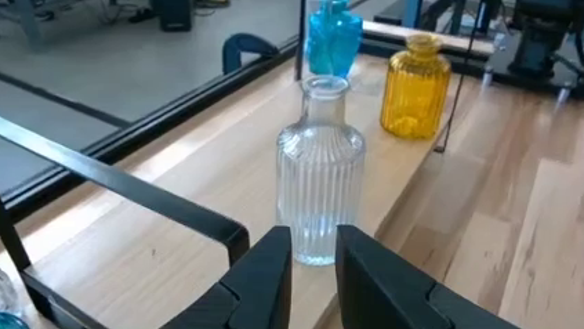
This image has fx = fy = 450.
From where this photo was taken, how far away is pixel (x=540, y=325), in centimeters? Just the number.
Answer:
33.7
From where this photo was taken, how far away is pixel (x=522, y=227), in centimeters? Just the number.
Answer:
42.7
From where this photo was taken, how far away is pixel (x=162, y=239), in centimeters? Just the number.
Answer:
33.8
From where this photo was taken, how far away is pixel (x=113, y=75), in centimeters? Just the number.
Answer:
290.3
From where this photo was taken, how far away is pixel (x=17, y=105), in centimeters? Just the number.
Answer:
253.0
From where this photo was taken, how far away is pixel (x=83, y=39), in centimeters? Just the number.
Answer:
346.3
